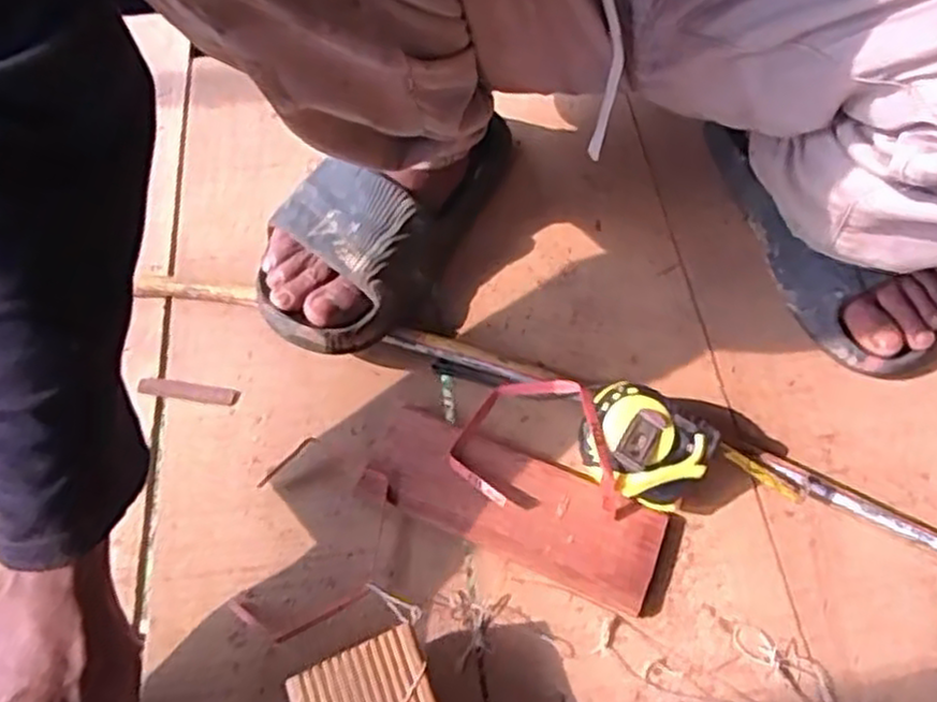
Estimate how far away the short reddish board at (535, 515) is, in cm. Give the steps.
Opposite edges: (375, 441), (655, 569)
Actual span ≈ 19.6 cm
Span in the image = √((655 - 375)² + (569 - 441)²) = 308 px
Focal length ≈ 780 px
Depth = focal length · actual span / span in the image = 780 · 19.6 / 308 = 49.6 cm
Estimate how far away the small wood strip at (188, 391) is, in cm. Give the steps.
Opposite edges: (137, 384), (238, 398)
Actual span ≈ 7.0 cm
Span in the image = √((238 - 137)² + (398 - 384)²) = 102 px
Depth = focal length · actual span / span in the image = 780 · 7.0 / 102 = 53.5 cm
